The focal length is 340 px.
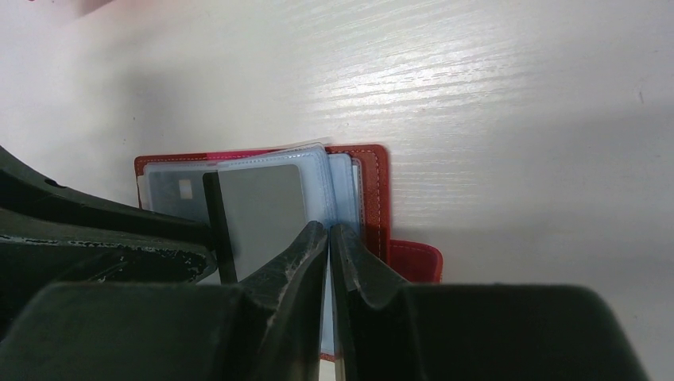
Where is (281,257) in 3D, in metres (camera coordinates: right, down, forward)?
(-0.015, 0.020, 0.101)

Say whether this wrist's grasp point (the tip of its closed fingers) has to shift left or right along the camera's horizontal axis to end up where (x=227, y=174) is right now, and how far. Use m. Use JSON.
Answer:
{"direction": "left", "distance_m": 0.052}

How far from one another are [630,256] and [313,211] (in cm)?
11.6

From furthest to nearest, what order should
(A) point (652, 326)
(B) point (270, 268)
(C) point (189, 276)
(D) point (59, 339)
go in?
(C) point (189, 276)
(A) point (652, 326)
(B) point (270, 268)
(D) point (59, 339)

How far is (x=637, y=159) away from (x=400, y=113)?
0.079 m

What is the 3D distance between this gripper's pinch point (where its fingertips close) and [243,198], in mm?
50

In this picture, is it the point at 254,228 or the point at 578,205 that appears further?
the point at 254,228

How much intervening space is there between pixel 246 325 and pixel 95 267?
13.6 cm

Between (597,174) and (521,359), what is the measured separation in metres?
0.112

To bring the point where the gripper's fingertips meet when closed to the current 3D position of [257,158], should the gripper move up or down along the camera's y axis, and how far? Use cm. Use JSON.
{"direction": "up", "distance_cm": 3.3}

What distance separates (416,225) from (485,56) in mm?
69

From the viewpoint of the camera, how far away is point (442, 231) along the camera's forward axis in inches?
5.47

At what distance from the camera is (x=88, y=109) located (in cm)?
22.9

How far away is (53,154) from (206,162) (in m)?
0.161

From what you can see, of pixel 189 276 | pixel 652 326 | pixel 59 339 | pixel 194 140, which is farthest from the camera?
pixel 194 140

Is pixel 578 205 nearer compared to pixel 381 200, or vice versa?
pixel 578 205

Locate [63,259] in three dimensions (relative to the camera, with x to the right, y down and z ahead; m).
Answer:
(-0.109, 0.028, 0.136)

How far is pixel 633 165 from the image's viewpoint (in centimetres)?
10.9

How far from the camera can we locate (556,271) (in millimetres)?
123

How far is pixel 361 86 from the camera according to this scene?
0.472ft

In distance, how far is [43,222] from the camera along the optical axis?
0.135 m

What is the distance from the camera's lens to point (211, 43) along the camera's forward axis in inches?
6.89

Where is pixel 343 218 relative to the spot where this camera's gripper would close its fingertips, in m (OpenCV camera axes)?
(0.007, -0.005, 0.002)

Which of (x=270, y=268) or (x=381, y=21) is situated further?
(x=381, y=21)

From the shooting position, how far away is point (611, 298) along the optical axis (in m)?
0.117

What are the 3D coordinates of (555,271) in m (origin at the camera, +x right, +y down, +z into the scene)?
(0.080, 0.030, 0.123)

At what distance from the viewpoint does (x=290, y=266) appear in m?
0.092
